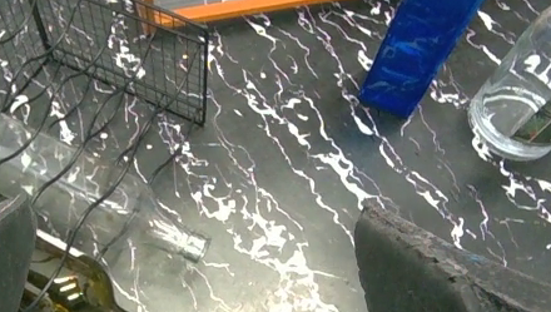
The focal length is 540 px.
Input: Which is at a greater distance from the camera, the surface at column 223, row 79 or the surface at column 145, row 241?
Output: surface at column 223, row 79
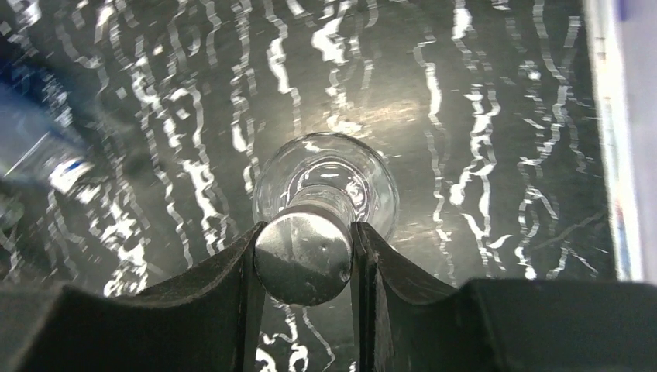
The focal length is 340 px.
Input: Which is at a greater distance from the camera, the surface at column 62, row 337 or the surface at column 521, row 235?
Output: surface at column 521, row 235
